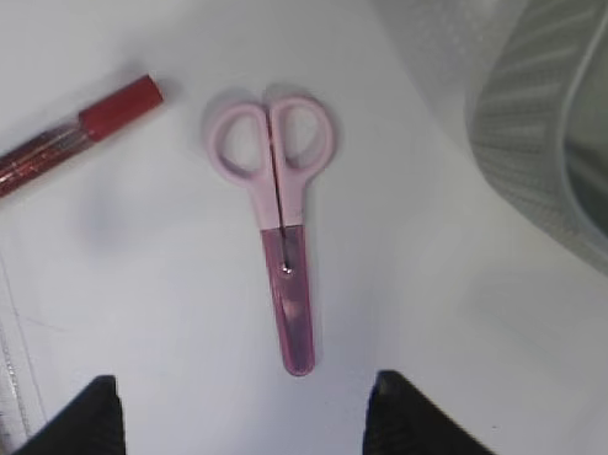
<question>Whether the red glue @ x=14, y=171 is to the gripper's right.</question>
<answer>No.</answer>
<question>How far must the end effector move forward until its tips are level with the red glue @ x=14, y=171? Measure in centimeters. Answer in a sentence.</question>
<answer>Moving straight along its axis, the tool tip reaches the level of the red glue @ x=14, y=171 after 13.7 cm.</answer>
